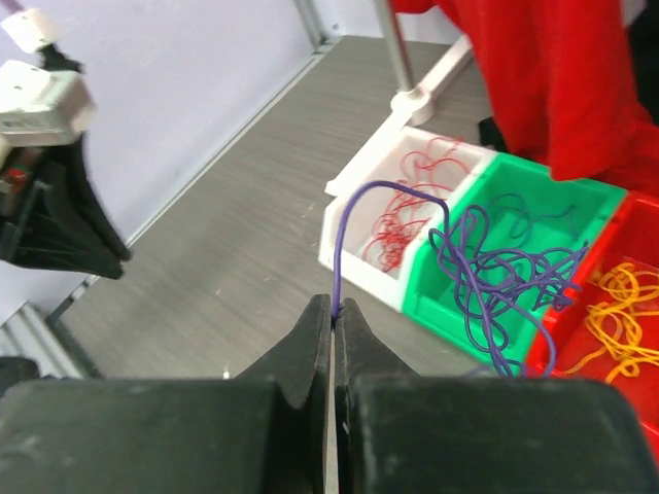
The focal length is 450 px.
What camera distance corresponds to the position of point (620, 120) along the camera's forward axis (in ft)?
0.979

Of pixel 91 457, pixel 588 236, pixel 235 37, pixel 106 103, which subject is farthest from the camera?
pixel 235 37

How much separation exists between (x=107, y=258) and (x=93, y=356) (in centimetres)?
30.6

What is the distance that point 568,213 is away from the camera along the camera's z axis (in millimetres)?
413

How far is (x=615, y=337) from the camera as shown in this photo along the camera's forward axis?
0.357 meters

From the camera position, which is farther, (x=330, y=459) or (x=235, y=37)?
(x=235, y=37)

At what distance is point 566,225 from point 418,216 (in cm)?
15.8

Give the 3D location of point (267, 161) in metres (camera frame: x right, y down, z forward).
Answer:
(-0.097, -0.135, 0.706)

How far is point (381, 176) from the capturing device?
52.5 centimetres

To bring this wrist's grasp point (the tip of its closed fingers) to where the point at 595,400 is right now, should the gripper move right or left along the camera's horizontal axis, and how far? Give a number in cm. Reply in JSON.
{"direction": "right", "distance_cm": 1.9}

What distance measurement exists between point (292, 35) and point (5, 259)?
73.3cm

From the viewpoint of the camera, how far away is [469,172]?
0.447 metres

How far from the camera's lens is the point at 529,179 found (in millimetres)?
417

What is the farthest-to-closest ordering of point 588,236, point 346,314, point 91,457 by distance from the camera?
point 588,236 → point 346,314 → point 91,457

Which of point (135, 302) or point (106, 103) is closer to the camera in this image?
point (135, 302)

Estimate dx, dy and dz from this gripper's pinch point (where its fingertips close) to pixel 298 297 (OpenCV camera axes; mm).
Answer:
(-37, 40, 373)

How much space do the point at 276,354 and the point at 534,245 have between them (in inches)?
16.33

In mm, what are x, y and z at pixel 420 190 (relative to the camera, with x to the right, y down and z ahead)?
(103, -63, 500)

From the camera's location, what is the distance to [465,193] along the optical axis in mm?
422

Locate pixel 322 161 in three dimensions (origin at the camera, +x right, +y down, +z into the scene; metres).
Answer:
(-0.009, -0.126, 0.657)

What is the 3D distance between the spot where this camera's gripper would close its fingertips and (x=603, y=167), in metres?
0.268

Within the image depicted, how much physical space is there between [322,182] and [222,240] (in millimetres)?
162

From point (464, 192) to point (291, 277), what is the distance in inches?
9.09

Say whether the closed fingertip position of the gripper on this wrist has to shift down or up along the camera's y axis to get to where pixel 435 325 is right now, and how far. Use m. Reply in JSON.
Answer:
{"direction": "down", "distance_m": 0.052}

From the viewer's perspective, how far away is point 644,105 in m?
0.470

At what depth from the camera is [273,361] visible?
90mm
